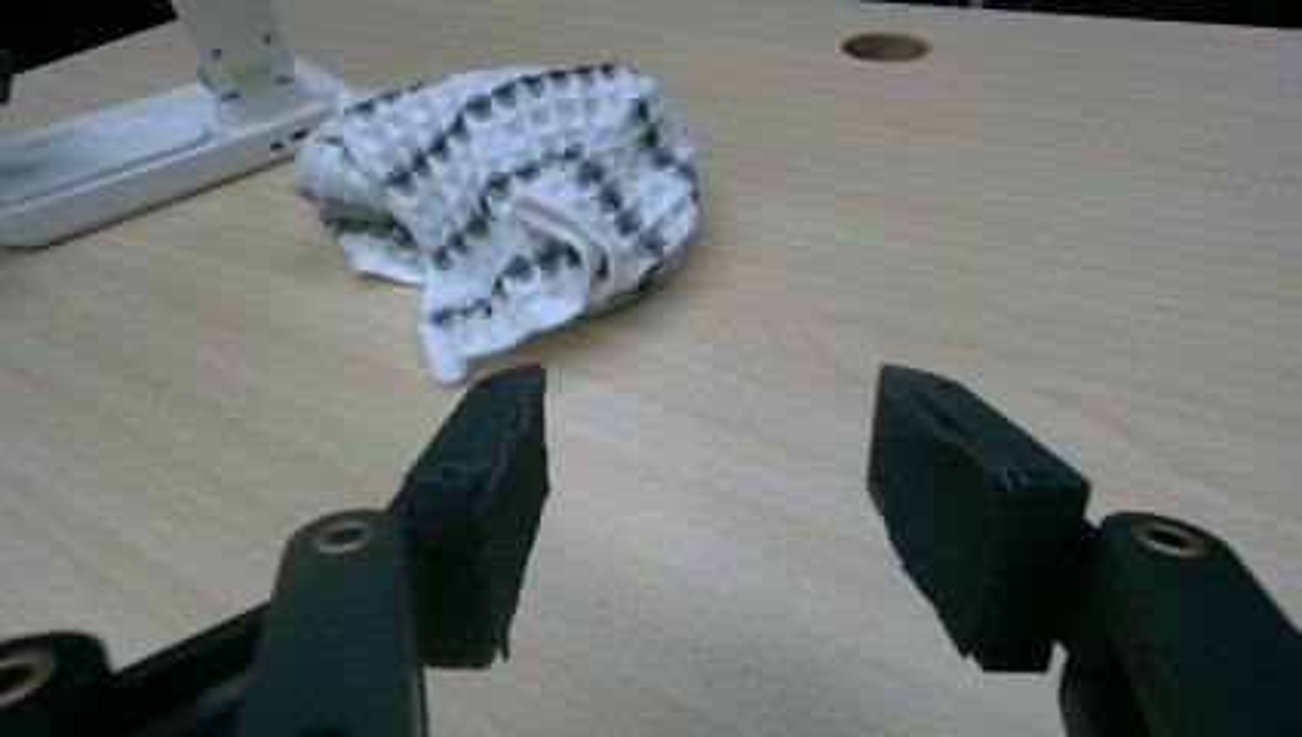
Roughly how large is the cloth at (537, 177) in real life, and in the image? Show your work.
True size ≈ 13.1 cm
Edges: (353, 263), (673, 114)
Size in the image = √((673 - 353)² + (263 - 114)²) = 353 px
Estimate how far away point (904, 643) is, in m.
0.14
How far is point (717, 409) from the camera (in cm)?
19.2
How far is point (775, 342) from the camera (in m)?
0.21
